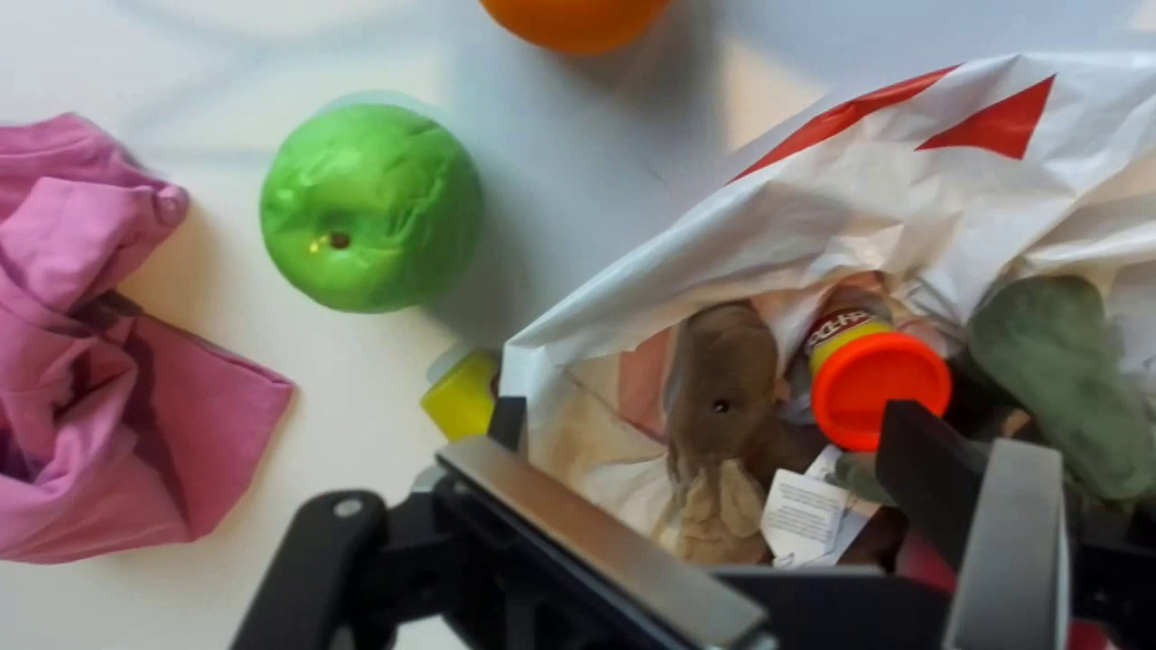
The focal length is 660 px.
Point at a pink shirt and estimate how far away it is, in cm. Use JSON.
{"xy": [118, 389], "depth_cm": 30.9}
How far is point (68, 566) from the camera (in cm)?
39.3
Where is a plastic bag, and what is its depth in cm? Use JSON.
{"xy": [912, 199], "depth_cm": 24.7}
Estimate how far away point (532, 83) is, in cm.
26.5
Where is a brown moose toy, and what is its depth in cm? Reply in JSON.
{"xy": [722, 389], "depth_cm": 26.8}
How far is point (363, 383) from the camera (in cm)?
32.9
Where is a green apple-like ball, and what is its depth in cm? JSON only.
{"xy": [370, 208], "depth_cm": 22.1}
